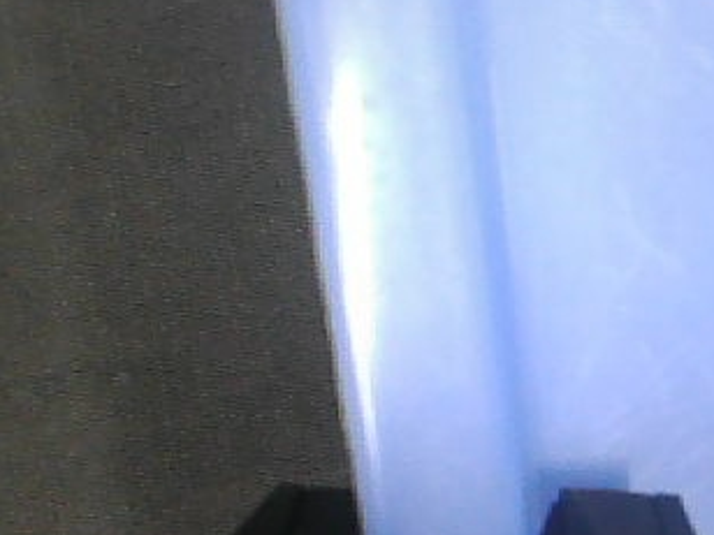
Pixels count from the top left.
**Question:** Ranking the point at (427, 304) and the point at (571, 114) by distance from the camera, which comes out farther?
**Answer:** That's the point at (571, 114).

**Question:** Find which of the point at (388, 121) and the point at (107, 482) lies farther from the camera.
**Answer:** The point at (107, 482) is deeper.

**Question:** How far is the point at (191, 61) from where the picture was taken? (Unit: cm)
**Answer:** About 31.9 cm from the camera.

